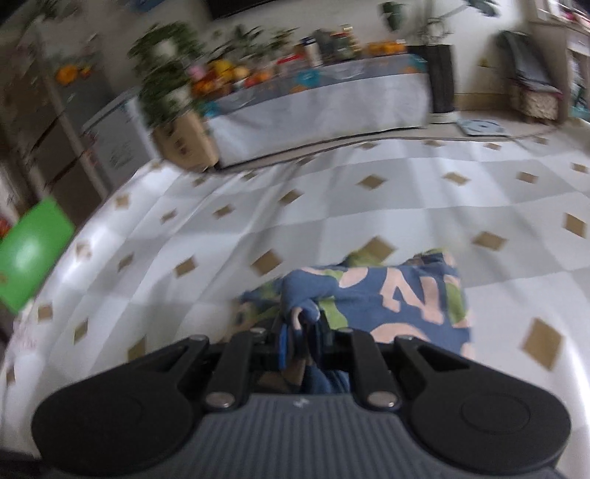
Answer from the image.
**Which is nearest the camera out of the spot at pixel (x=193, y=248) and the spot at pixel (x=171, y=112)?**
spot at pixel (x=193, y=248)

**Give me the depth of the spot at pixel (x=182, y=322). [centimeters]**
35.0

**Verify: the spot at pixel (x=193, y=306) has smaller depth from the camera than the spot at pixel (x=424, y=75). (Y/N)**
Y.

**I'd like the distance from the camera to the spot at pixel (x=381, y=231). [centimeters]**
40.2

